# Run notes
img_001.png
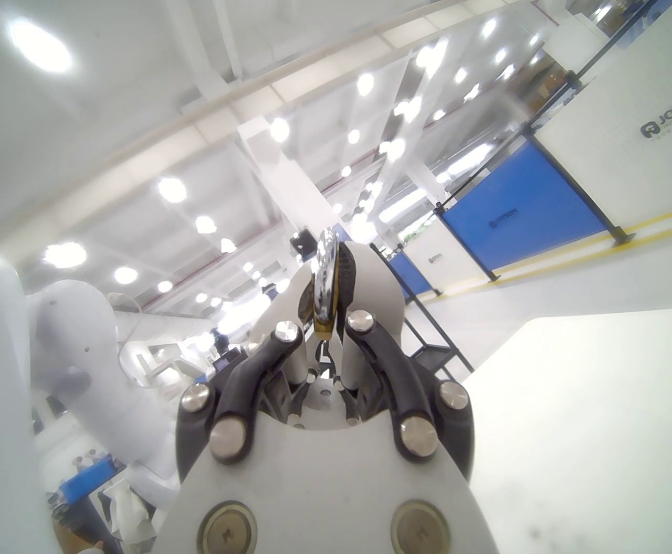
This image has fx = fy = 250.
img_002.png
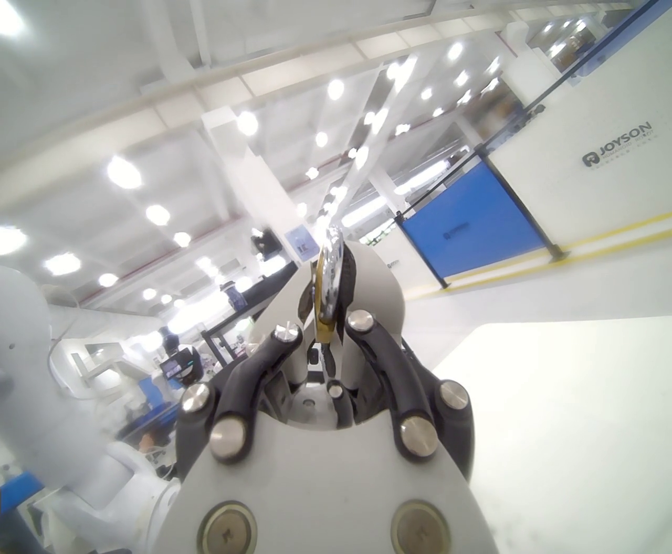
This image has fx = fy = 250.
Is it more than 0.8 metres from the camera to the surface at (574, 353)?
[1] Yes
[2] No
2
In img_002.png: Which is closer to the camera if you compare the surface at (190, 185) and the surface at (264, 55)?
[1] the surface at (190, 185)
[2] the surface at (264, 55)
2
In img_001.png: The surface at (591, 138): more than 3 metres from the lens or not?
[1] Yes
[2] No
2
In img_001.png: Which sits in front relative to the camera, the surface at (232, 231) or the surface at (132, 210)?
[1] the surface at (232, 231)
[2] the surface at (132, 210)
2
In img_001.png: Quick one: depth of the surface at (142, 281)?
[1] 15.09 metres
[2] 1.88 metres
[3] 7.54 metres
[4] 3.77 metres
4
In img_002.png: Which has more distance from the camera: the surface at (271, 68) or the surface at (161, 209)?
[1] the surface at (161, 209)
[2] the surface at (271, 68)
1
